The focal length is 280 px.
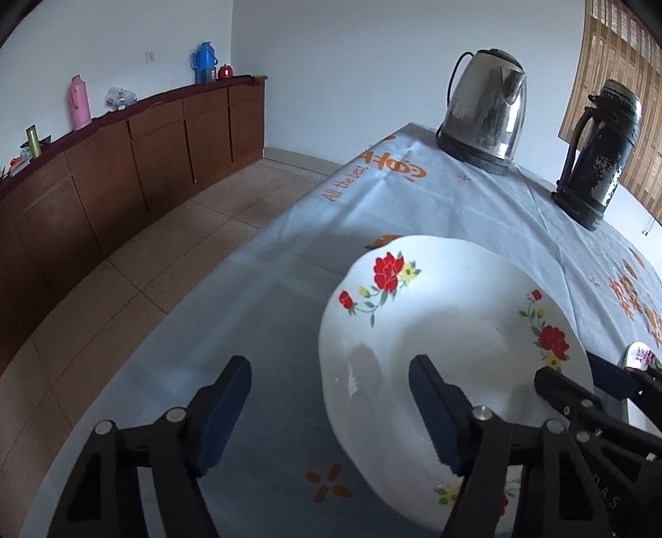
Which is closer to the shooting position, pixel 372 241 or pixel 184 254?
pixel 372 241

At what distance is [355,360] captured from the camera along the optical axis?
11.6cm

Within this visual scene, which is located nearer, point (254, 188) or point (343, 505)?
point (343, 505)

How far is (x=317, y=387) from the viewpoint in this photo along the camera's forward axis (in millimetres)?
125

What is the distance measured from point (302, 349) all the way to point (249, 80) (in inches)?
87.16

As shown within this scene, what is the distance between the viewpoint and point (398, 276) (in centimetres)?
15.8

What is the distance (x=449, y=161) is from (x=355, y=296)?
391 millimetres

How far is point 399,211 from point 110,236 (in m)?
1.685

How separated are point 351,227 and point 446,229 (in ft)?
0.315

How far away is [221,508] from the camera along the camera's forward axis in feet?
0.247

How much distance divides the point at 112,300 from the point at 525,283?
4.978 feet

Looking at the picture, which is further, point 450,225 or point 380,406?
point 450,225

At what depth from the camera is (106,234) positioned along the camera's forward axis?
119.5cm

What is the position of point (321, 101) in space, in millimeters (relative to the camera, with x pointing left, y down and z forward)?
(70, -1247, 1758)

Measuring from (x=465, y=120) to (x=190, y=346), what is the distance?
1.729 feet

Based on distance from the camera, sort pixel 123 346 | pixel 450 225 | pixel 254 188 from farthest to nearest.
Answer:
1. pixel 254 188
2. pixel 123 346
3. pixel 450 225

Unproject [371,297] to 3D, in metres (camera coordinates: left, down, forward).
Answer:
(-0.021, 0.015, 0.143)

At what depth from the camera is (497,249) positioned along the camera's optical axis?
237 millimetres

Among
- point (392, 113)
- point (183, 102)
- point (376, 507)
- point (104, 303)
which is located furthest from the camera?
point (392, 113)

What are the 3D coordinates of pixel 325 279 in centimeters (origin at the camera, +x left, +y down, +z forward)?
(0.4, 0.7, 17.9)

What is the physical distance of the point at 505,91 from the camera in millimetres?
324

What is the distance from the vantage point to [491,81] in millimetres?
329

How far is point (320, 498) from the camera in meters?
0.086
